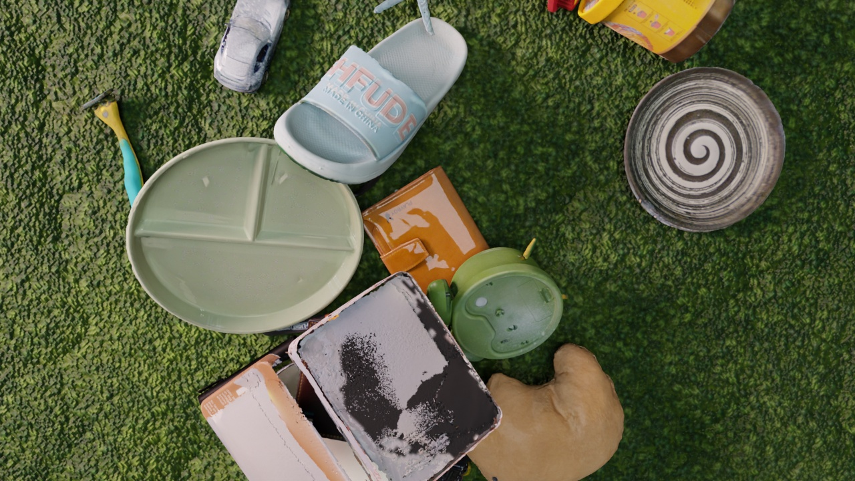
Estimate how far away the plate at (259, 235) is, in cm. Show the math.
Opposite edges: (126, 235), (363, 235)
True size across the view ≈ 24.2 cm
Size in pixels = 363 - 126 = 237 px
Focal length ≈ 610 px
Distance from the camera = focal length × true size / size in pixels = 610 × 24.2 / 237 = 62.3 cm
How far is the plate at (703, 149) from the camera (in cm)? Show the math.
Opposite edges: (703, 67), (703, 231)
True size across the view ≈ 18.1 cm
Size in pixels = 231 - 67 = 164 px
Distance from the camera = focal length × true size / size in pixels = 610 × 18.1 / 164 = 67.3 cm
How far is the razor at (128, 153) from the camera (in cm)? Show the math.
Opposite edges: (95, 97), (141, 186)
True size across the view ≈ 10.9 cm
Size in pixels = √((141 - 95)² + (186 - 97)²) = 100 px
Distance from the camera = focal length × true size / size in pixels = 610 × 10.9 / 100 = 66.5 cm
